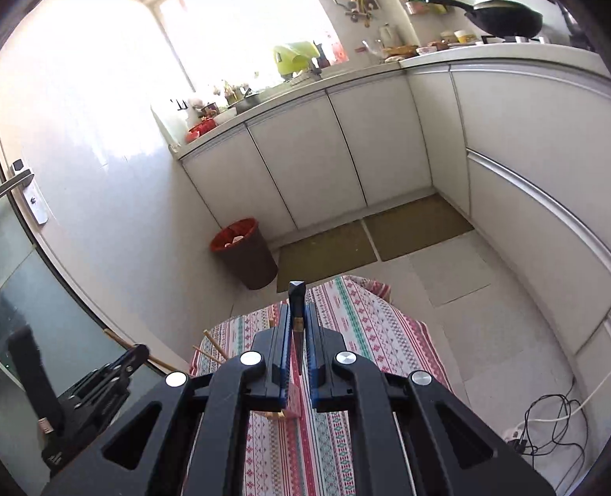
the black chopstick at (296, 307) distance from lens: 121 mm
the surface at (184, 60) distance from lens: 1227 mm
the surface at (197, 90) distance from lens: 1353 mm
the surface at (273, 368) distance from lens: 74 mm
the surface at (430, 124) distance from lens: 905 mm
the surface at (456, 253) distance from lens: 887 mm
